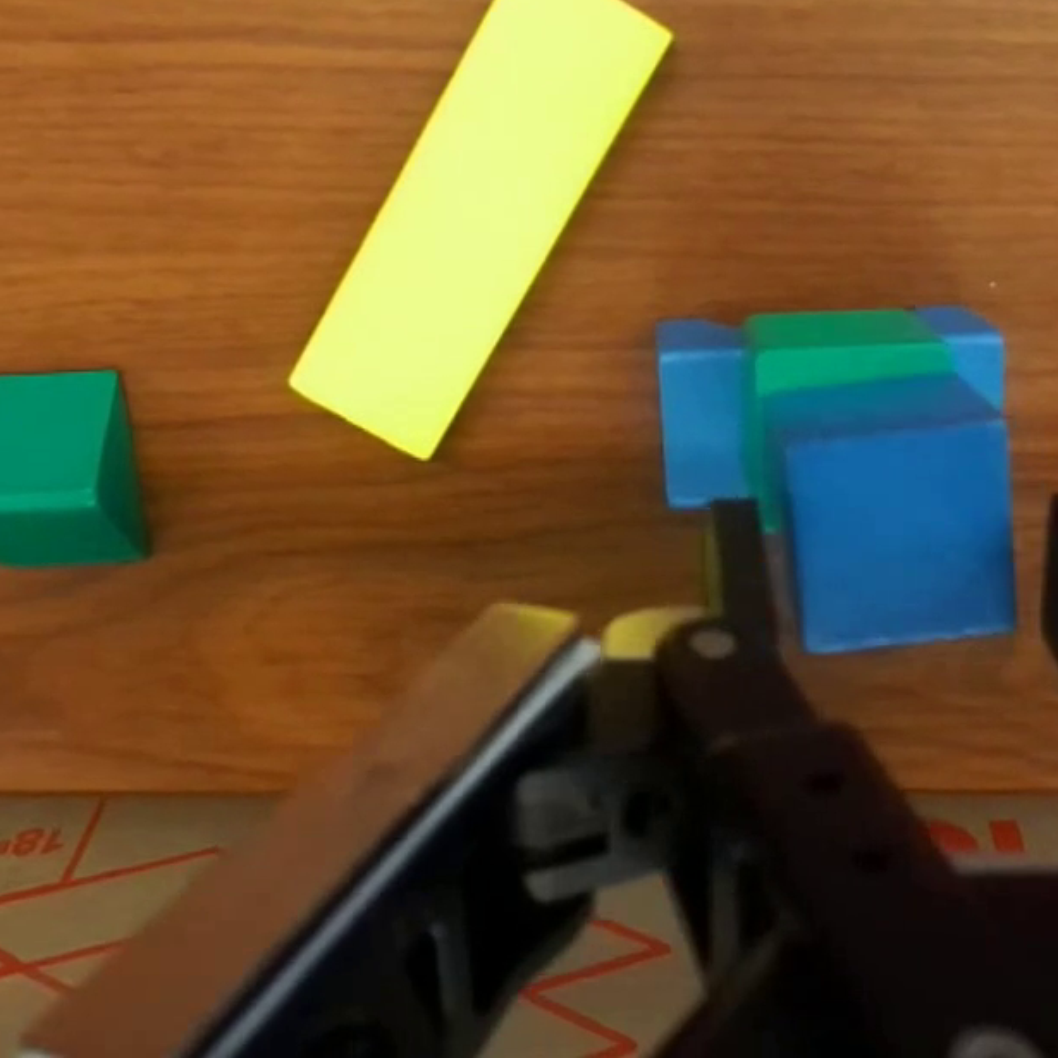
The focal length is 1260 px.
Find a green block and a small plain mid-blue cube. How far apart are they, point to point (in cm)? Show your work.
Green block: pixel (42, 501), depth ≈ 22.7 cm
Small plain mid-blue cube: pixel (890, 444), depth ≈ 16.2 cm
Offset across the image ≈ 14.4 cm
Depth offset = 22.7 − 16.2 = 6.5 cm
Distance = √(offset across the image² + depth offset²) = √(14.4² + 6.5²) = 15.8 cm
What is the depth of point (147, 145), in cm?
23.1
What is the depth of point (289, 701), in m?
0.263
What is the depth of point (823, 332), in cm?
19.6
